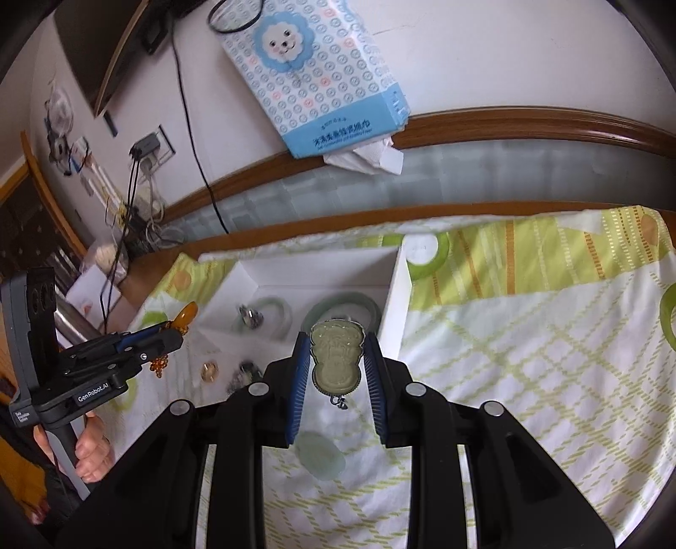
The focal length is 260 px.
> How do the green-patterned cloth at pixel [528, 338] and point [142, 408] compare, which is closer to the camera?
Closer: the green-patterned cloth at pixel [528, 338]
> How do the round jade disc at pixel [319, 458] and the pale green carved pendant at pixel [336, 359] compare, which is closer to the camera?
Closer: the pale green carved pendant
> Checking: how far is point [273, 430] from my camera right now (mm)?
62 millimeters or so.
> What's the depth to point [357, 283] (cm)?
Depth: 24.4 centimeters.
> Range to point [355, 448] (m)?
0.142 meters, roughly.
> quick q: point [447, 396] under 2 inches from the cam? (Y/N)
N
